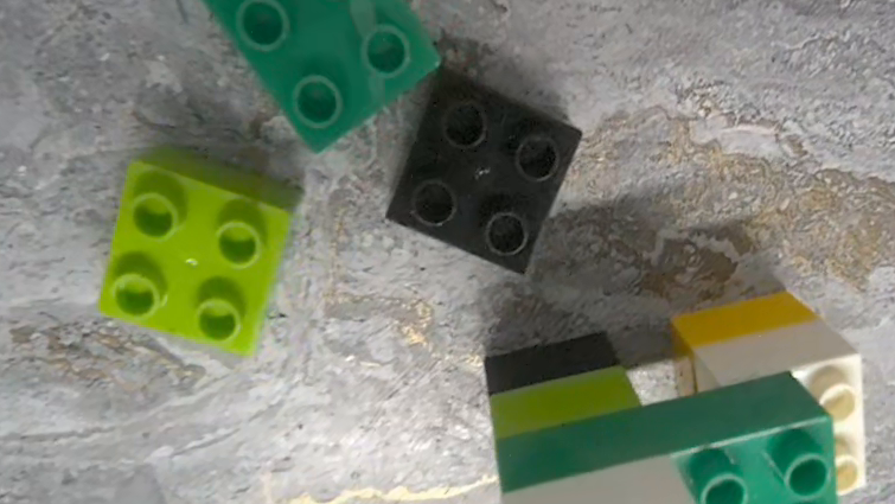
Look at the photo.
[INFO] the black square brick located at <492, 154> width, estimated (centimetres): 3
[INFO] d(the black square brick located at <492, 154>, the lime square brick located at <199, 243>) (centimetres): 6
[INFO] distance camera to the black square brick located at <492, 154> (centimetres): 17
